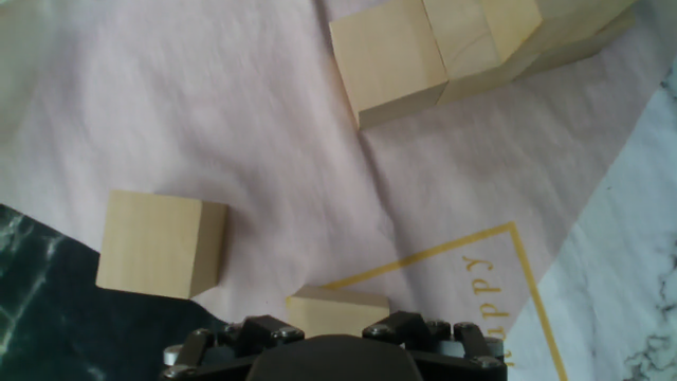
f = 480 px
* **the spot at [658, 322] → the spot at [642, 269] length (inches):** 1.5
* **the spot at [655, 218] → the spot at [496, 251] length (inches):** 4.4
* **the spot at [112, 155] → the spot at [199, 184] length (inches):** 2.7
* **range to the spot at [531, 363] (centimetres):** 33.2
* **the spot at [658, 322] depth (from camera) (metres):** 0.329
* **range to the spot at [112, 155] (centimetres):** 35.8
